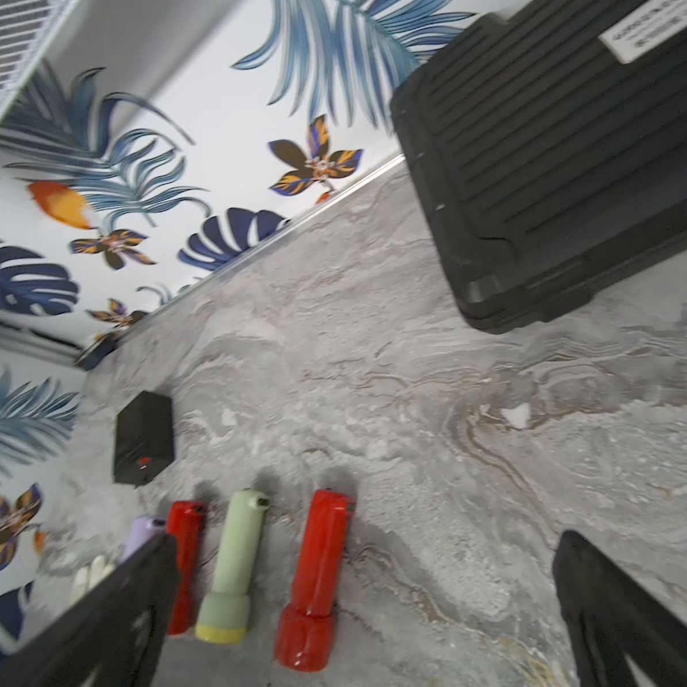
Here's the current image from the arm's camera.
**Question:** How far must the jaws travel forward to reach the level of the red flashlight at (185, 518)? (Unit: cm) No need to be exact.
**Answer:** 24 cm

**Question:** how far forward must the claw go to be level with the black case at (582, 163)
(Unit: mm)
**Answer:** 219 mm

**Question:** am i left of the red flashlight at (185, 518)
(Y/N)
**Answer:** N

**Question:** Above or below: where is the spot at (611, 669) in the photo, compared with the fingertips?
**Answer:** below

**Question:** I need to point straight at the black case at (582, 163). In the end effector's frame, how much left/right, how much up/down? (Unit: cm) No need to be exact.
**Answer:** 14 cm right / 7 cm up

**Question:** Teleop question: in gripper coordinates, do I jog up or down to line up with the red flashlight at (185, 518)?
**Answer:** down

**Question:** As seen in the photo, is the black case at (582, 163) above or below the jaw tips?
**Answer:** above

